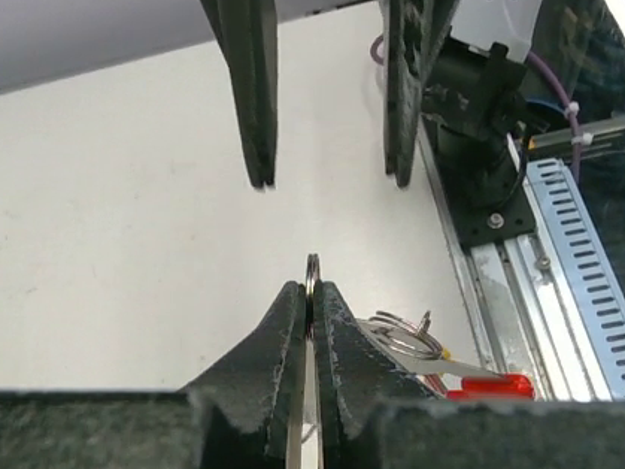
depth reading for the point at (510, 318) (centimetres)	49.0
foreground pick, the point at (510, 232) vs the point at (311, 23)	point at (510, 232)
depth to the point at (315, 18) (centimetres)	70.2
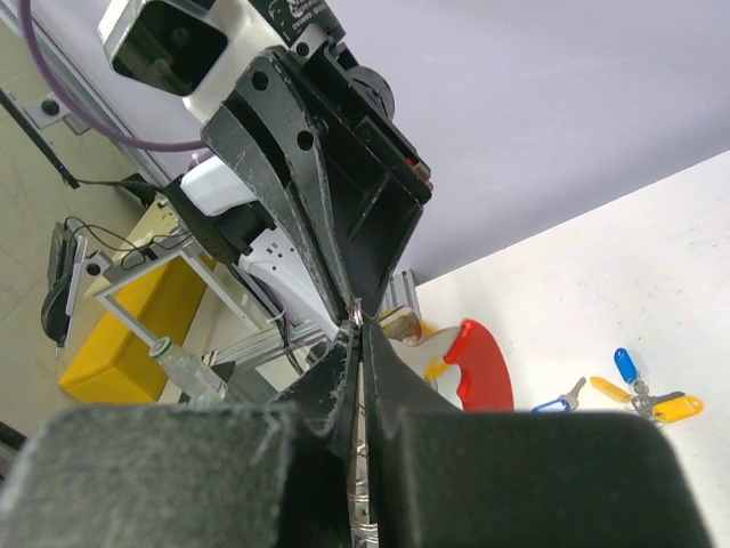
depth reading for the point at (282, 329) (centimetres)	93.6
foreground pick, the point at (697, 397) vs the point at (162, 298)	point at (697, 397)
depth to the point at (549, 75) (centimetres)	70.4
